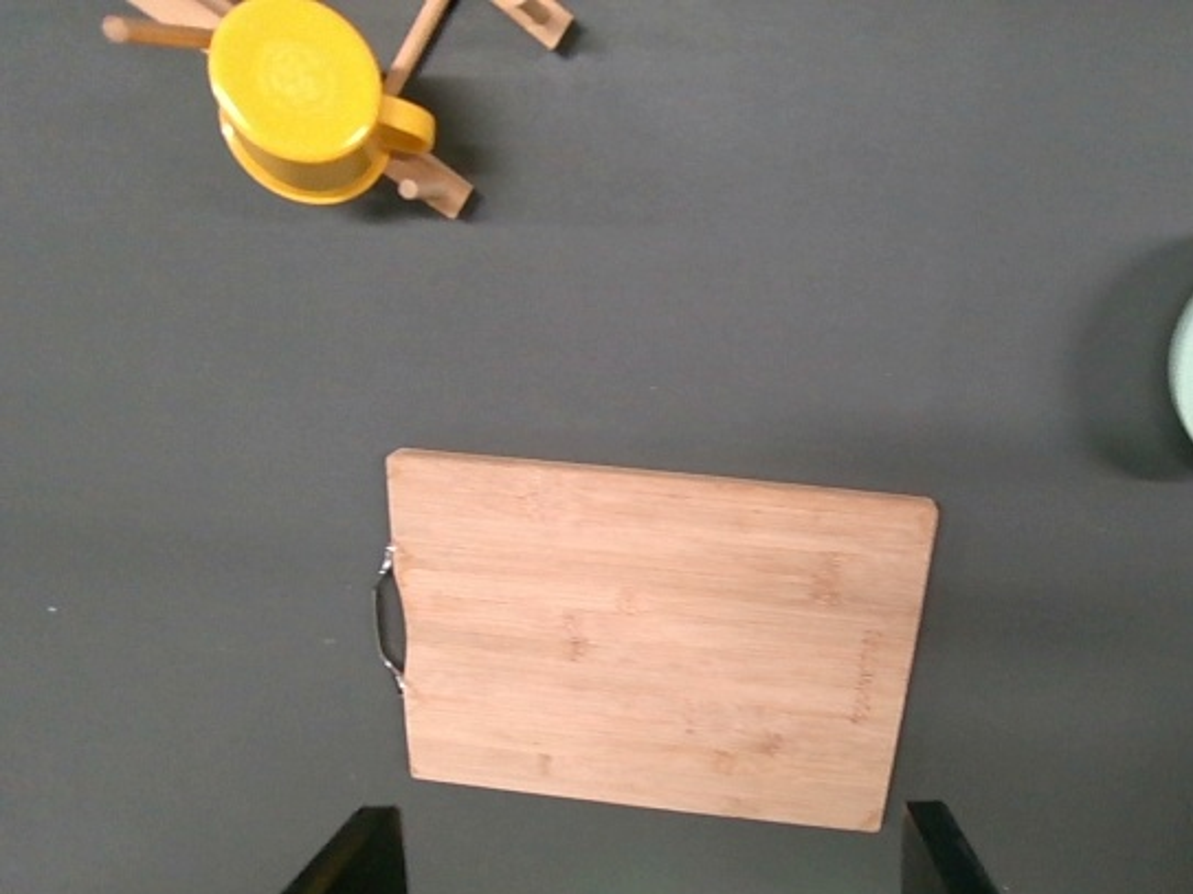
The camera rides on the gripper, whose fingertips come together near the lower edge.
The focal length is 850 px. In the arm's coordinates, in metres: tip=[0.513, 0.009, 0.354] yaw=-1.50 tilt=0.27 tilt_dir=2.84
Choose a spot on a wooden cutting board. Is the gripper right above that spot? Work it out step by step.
Wooden cutting board: pixel (655, 644)
Spot straight below the gripper: (751, 439)
Error right in the picture ≈ -0.060 m
Error up in the picture ≈ -0.132 m
Picture right, in the arm's axes = (cos(yaw), sin(yaw)) = (cos(-1.50), sin(-1.50)) = (0.071, -0.997)
Picture up, in the arm's axes = (-sin(yaw), cos(yaw)) = (0.997, 0.071)
Move = error right * picture right + error up * picture up = -0.060 * (0.071, -0.997) + (-0.132) * (0.997, 0.071) = (-0.136, 0.050) m
Target = tip + move = (0.513, 0.009) + (-0.136, 0.050) = (0.377, 0.059) m
Distance to move = sqrt((-0.136)^2 + 0.050^2) = 0.145 m
Lined up (within 0.02 m)? 0.145 >= 0.02, so no
